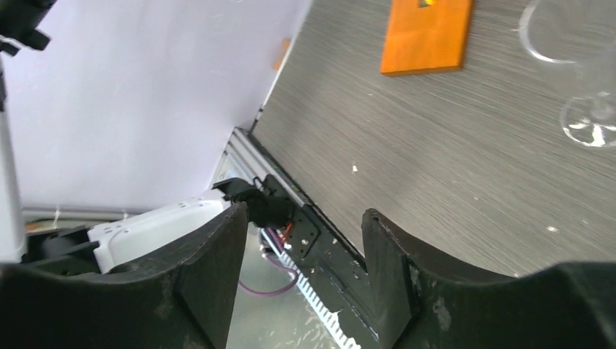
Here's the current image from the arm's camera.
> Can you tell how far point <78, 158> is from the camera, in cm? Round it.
~66 centimetres
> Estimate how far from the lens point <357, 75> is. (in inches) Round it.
~22 inches
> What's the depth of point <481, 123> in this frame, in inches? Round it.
~16 inches
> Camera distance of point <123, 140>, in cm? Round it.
~69 centimetres
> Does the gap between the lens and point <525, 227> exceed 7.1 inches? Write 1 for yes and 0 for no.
1
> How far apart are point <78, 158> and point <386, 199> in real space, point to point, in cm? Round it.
~63 centimetres
